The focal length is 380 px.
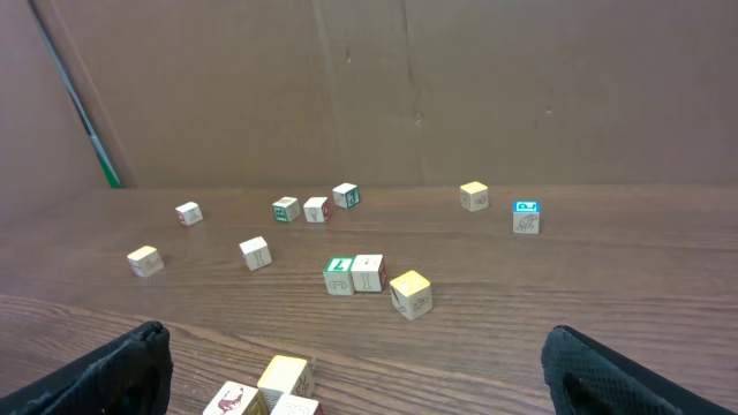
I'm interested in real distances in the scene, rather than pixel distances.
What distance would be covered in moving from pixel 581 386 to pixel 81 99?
46.53 inches

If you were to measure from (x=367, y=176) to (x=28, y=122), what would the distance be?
2.697 ft

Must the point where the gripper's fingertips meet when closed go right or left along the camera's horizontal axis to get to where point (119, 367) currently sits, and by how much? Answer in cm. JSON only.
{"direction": "left", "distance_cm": 4.8}

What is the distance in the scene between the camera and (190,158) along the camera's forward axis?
86.1 centimetres

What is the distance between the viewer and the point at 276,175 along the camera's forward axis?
77.2cm

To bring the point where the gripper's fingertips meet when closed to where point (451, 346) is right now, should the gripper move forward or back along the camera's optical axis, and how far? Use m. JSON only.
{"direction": "forward", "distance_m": 0.226}

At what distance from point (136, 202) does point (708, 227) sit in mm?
979

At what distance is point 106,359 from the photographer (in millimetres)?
69

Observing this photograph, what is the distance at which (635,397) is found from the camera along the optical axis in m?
0.066

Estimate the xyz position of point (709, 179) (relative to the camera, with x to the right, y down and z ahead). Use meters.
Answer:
(0.460, -0.036, 0.495)

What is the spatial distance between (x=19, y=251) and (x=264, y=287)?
22.27 inches

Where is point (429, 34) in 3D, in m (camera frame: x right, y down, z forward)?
(0.092, -0.248, 0.536)

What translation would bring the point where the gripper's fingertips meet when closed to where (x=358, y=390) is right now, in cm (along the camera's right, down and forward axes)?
(-0.6, 11.2, 20.2)

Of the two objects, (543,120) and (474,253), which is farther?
(543,120)

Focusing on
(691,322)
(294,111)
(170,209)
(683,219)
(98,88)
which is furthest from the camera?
(98,88)

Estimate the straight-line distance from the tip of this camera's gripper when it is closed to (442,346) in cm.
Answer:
25.2

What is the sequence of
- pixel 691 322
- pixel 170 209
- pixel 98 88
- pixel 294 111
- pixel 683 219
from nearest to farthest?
pixel 691 322, pixel 683 219, pixel 294 111, pixel 170 209, pixel 98 88

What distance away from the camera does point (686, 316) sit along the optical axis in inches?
12.09

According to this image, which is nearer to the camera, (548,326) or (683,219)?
(548,326)

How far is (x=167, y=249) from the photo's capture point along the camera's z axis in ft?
1.919

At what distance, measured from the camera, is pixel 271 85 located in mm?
677

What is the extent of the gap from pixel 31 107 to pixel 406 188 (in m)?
0.906

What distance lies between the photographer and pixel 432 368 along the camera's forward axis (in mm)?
304

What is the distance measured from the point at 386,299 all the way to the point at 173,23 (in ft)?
2.190

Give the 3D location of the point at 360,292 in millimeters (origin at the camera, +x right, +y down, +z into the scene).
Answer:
(-6, 94, 408)

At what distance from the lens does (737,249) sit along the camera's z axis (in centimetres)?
37.0
